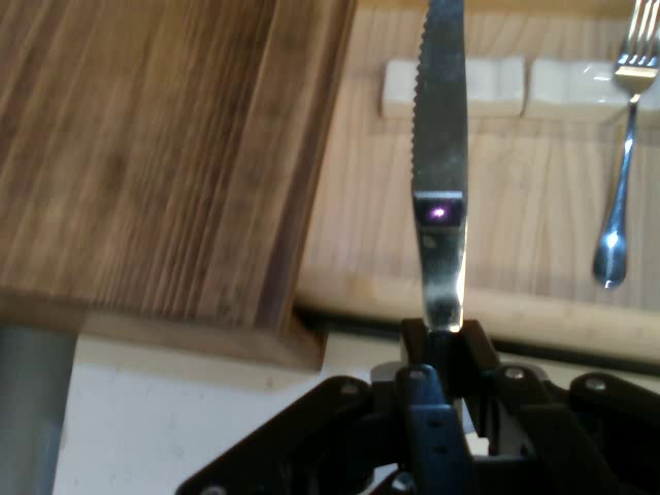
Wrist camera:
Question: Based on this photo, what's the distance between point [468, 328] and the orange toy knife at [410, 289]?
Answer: orange toy knife not found

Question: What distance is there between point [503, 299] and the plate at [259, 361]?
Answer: not in view

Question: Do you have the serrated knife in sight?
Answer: yes

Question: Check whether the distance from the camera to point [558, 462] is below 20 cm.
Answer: yes

